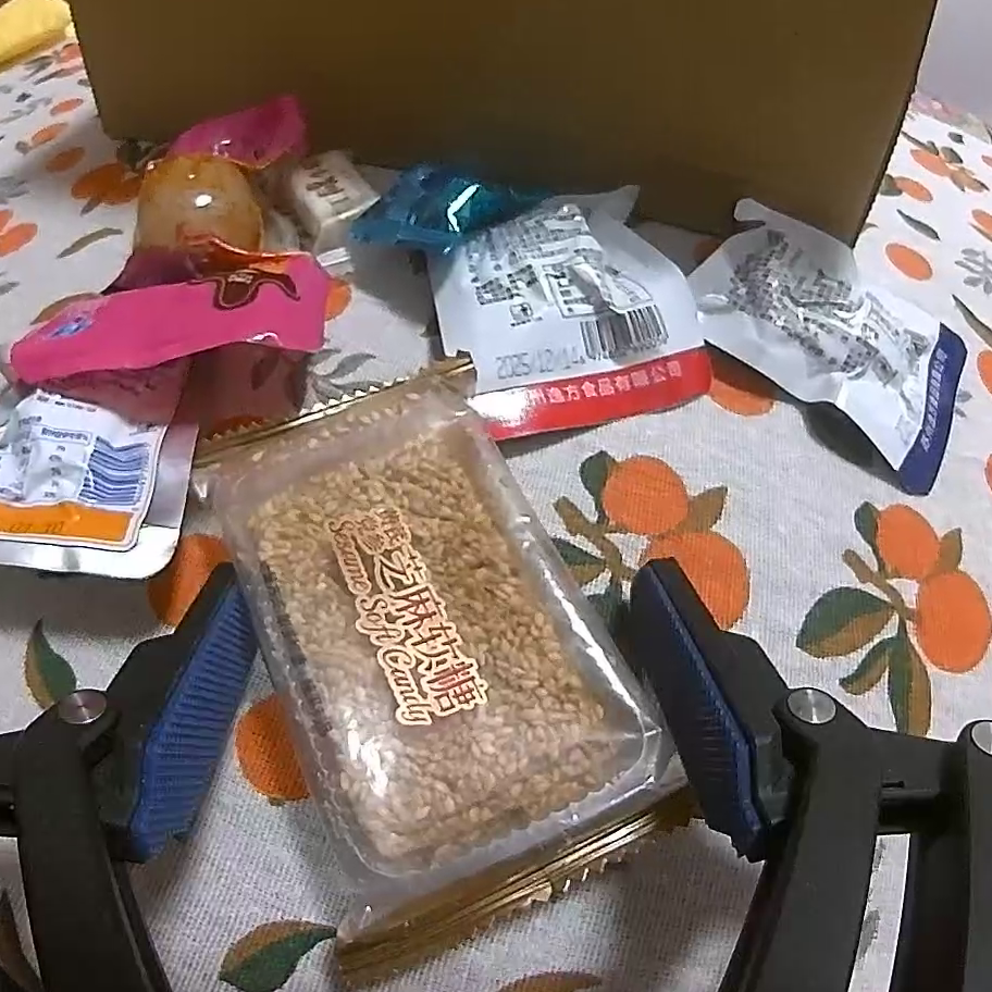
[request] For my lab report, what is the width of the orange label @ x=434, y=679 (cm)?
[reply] 1.3 cm
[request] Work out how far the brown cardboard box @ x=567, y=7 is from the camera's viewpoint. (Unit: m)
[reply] 0.158 m
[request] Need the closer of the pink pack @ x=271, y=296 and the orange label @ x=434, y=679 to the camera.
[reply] The orange label
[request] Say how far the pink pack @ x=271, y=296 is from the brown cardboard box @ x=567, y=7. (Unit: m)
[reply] 0.113 m
